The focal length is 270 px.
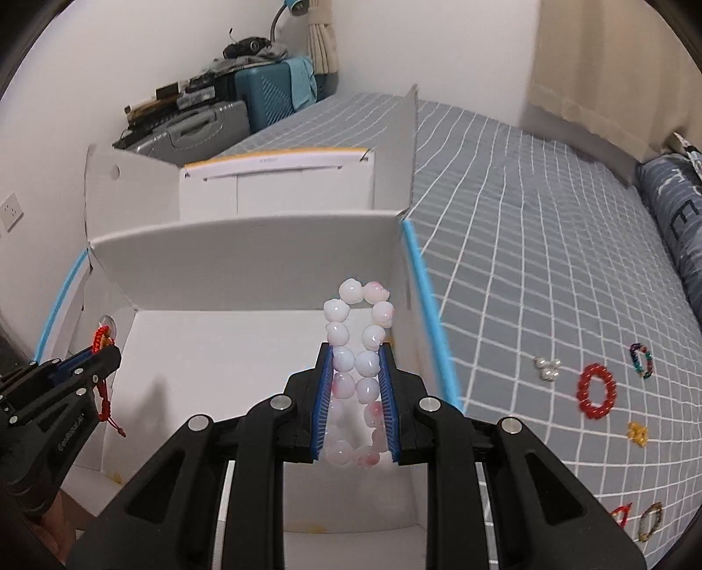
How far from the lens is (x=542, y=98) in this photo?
60.6 cm

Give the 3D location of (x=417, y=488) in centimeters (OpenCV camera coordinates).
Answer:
(4.6, 15.6, 16.2)

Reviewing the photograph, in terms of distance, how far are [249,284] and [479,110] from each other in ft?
3.618

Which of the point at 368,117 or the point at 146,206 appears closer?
the point at 146,206

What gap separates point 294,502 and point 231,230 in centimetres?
22.7

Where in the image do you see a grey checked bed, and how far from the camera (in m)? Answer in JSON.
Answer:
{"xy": [548, 263], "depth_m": 0.366}

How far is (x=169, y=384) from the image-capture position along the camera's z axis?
0.214 metres

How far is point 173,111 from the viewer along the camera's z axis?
579mm

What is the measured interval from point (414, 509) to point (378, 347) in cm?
15.9

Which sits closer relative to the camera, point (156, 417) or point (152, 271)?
point (156, 417)

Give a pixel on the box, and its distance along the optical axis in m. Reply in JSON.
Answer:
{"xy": [245, 263], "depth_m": 0.227}

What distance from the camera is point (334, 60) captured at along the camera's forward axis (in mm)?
854

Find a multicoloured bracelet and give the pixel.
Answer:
[640,361]

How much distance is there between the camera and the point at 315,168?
0.397 meters

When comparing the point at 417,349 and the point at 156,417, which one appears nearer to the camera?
the point at 417,349

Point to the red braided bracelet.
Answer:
[102,338]

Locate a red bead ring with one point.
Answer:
[595,391]

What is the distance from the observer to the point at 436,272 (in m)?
0.335

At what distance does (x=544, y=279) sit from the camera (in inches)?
13.26

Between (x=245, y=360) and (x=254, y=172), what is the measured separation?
11.85 inches

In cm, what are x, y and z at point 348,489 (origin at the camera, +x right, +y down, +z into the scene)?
(-0.8, 16.2, 17.0)

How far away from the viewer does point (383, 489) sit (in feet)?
0.558
